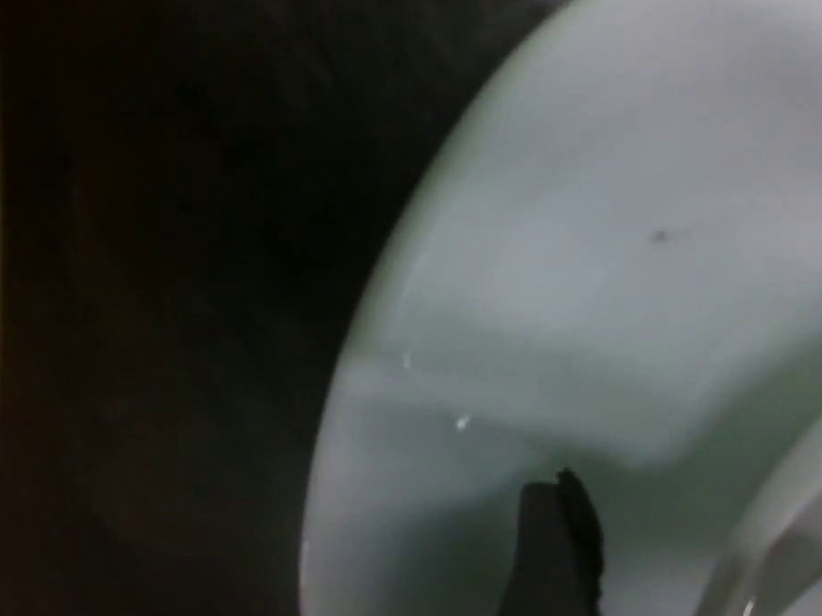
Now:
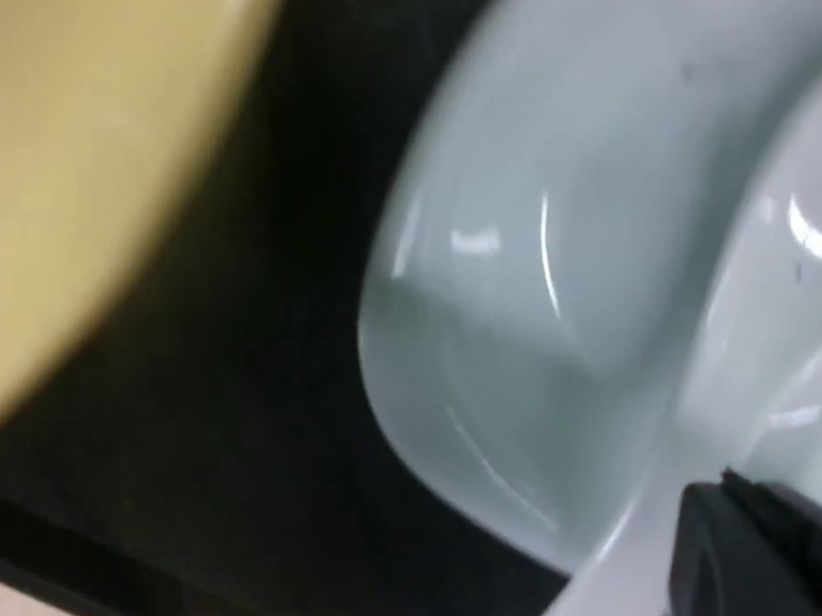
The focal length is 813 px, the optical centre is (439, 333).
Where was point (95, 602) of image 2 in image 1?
out of view
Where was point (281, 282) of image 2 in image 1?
[236, 519]
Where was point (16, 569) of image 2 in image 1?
out of view
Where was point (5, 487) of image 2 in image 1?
out of view
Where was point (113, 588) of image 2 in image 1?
out of view
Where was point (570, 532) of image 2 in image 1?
out of view
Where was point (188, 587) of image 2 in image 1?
out of view
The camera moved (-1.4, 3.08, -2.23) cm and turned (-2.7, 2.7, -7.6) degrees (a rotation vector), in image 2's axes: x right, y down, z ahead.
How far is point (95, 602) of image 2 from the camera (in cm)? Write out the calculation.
In image 1: out of view, so can't triangulate
Depth by eye ≈ 18.2 cm
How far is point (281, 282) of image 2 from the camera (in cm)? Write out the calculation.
In image 1: (236, 519)
Lens distortion: small
Without the rotation = (236, 519) rotated by (2.7, -2.7, 7.6) degrees = (176, 450)
Parallax in y = 450 - 282 = 168 px
Pixels from centre = 450 - 333 = 117 px
Depth = (focal length · move down - pixels from centre · move ahead) / parallax = (813 · 3.08 - 117 · (-2.23)) / 168 = (2504.04 - (-260.91)) / 168 = 2764.95 / 168 = 16.5 cm
